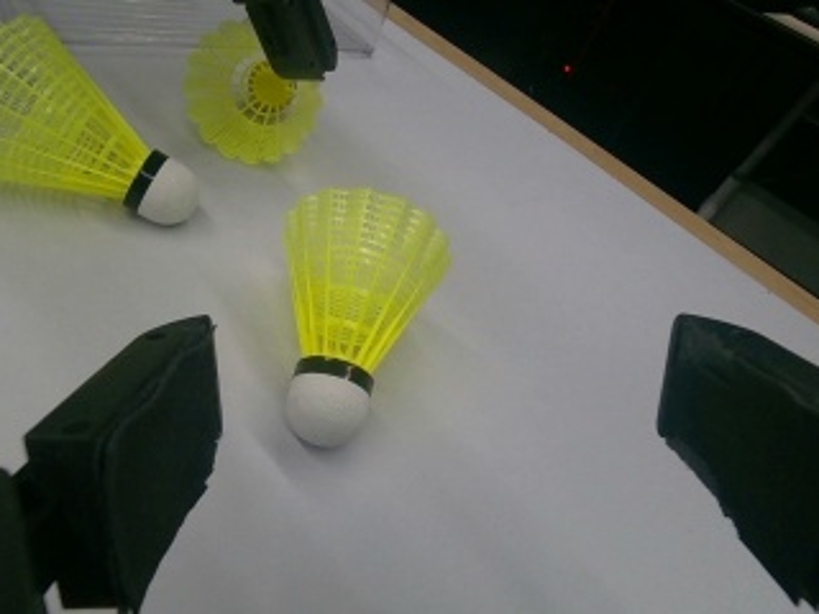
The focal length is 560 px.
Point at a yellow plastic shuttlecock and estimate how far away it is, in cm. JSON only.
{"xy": [367, 244], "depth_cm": 19.0}
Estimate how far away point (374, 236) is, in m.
0.19
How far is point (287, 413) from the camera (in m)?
0.18
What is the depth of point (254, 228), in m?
0.25
